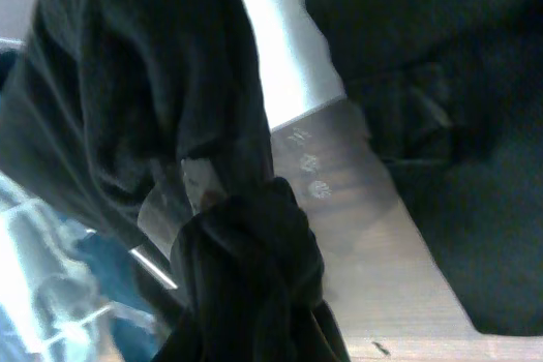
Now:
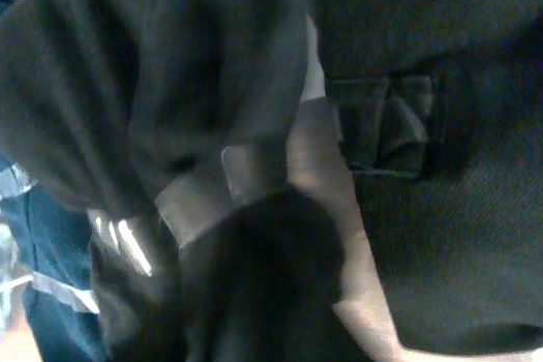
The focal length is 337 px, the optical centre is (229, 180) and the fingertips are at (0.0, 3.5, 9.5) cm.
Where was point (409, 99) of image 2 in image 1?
[424, 88]
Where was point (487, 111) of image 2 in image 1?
[503, 87]
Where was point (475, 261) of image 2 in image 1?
[530, 239]
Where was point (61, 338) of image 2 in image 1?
[146, 359]
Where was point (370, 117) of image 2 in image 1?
[391, 110]
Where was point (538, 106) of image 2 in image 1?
out of view
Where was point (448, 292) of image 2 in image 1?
[510, 272]
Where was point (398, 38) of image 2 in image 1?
[401, 31]
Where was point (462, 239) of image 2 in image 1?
[509, 217]
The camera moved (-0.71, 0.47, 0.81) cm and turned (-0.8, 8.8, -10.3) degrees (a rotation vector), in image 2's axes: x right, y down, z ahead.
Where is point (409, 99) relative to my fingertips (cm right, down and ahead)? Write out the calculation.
In image 1: (424, 88)
Lens distortion: small
Without the rotation = (424, 88) rotated by (0.8, -8.8, 10.3) degrees = (373, 119)
Parallax in x = 373 - 409 = -36 px
Pixels from centre = 373 - 229 = 144 px
Depth = (focal length * move right - pixels from centre * move ahead) / parallax = (337 * (-0.71) - 144 * 0.81) / (-36) = (-239.27 - 116.64) / (-36) = -355.91 / (-36) = 9.9 cm
Right of the camera = (x - centre x) * depth / focal length = (409 - 229) * 9.9 / 337 = 5.3 cm
Down from the camera = (y - centre y) * depth / focal length = (99 - 180) * 9.9 / 337 = -2.4 cm
From the fingertips = (right, down, depth) - fingertips = (5.3, -2.4, 9.9) - (0.0, 3.5, 9.5) = (5.3, -5.9, 0.4) cm
Between the fingers? no
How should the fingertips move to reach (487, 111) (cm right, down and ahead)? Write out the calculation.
In image 1: (503, 87)
Lens distortion: small
Without the rotation = (503, 87) rotated by (0.8, -8.8, 10.3) degrees = (438, 133)
Parallax in x = 438 - 487 = -49 px
Pixels from centre = 438 - 229 = 209 px
Depth = (focal length * move right - pixels from centre * move ahead) / parallax = (337 * (-0.71) - 209 * 0.81) / (-49) = (-239.27 - 169.29) / (-49) = -408.56 / (-49) = 8.3 cm
Right of the camera = (x - centre x) * depth / focal length = (487 - 229) * 8.3 / 337 = 6.4 cm
Down from the camera = (y - centre y) * depth / focal length = (111 - 180) * 8.3 / 337 = -1.7 cm
From the fingertips = (right, down, depth) - fingertips = (6.4, -1.7, 8.3) - (0.0, 3.5, 9.5) = (6.4, -5.2, -1.2) cm
Between the fingers? no
